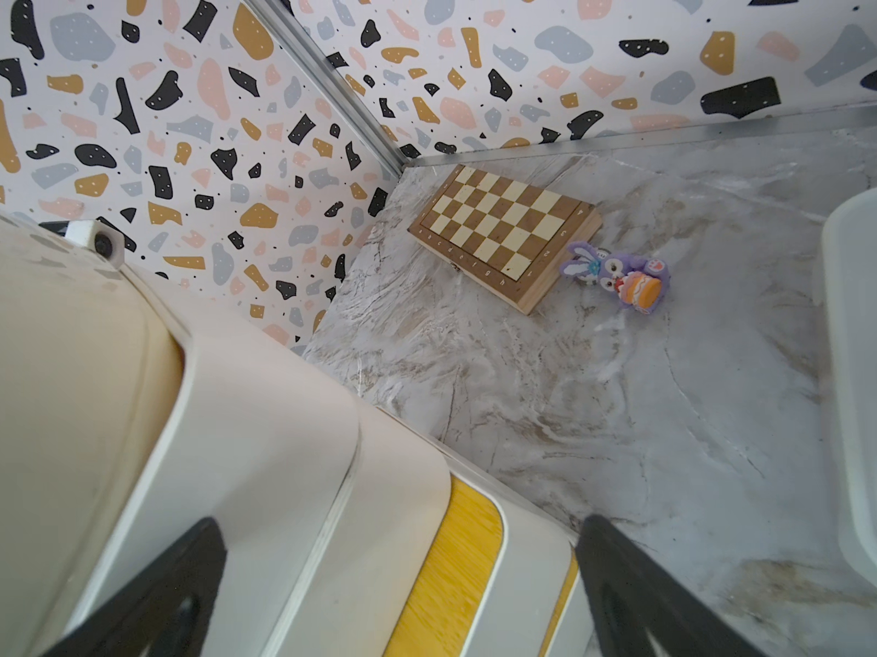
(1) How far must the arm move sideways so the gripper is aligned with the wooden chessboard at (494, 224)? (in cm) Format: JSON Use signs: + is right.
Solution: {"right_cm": 10.9}
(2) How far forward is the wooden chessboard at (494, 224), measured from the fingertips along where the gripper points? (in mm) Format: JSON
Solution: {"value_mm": 387}
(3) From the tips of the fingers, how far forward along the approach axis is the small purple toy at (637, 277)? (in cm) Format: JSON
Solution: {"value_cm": 22.8}
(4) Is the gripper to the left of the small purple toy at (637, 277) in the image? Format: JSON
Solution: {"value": true}
